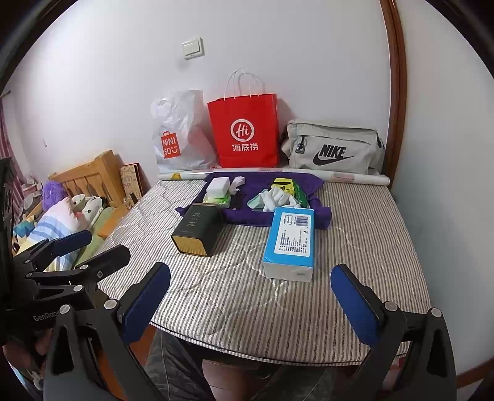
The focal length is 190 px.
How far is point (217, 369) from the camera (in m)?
0.62
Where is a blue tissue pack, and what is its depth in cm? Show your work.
Position in the image: (290, 241)
Edges: (266, 242), (314, 245)
Apparent size = sqrt((314 - 266)^2 + (245 - 242)^2) = 48 px
Physical size ≈ 8.9 cm
Depth = focal length * physical size / apparent size = 190 * 8.9 / 48 = 35.2 cm
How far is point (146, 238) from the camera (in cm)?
47.6
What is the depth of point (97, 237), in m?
0.80
